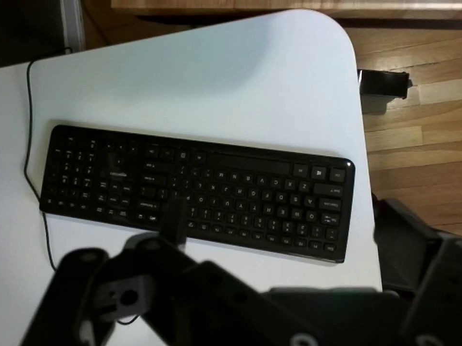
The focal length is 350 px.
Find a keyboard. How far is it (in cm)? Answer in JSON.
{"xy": [268, 197], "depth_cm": 47.8}
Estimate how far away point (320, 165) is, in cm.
46.9
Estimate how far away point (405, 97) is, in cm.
101.5
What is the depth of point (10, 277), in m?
0.585
